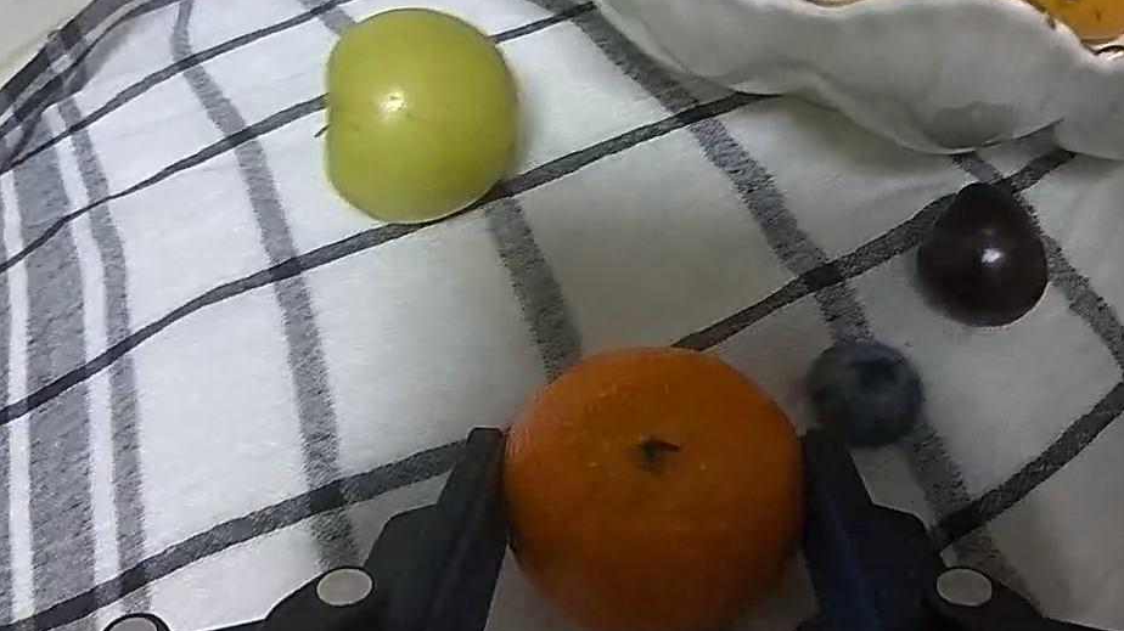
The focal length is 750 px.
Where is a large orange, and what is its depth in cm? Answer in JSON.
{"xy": [650, 471], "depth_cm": 9.6}
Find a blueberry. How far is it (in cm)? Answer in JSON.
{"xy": [866, 394], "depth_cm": 12.7}
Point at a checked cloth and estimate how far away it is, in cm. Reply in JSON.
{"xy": [129, 366], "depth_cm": 15.5}
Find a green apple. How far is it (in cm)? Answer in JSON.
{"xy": [420, 97], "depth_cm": 14.6}
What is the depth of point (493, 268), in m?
0.166
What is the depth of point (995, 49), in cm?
10.4
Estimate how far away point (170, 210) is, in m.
0.185
